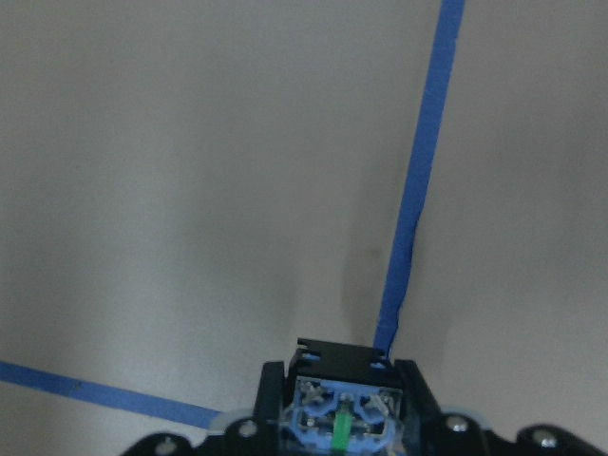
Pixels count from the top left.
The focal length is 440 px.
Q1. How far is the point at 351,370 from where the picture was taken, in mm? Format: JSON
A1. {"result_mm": 139}

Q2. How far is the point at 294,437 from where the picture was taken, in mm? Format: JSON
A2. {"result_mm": 135}

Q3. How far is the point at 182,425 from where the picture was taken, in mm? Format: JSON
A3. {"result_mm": 208}

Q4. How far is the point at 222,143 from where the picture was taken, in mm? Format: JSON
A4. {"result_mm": 204}

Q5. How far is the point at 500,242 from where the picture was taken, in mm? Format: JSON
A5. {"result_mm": 191}

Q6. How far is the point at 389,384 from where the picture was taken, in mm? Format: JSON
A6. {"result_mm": 134}

